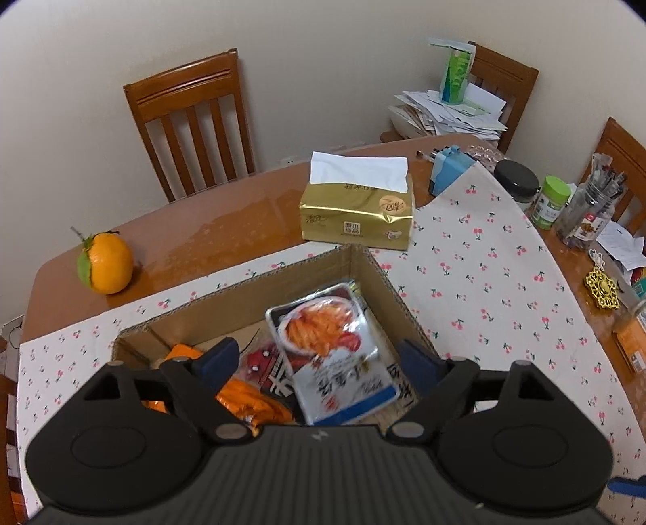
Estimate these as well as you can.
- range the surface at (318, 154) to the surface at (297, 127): 32.4 inches
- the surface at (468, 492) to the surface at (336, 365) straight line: 7.9 inches
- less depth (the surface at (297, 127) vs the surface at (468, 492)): the surface at (468, 492)
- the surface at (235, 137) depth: 38.6 inches
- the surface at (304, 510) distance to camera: 1.5 inches
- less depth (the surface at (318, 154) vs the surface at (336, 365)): the surface at (336, 365)
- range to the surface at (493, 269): 13.4 inches
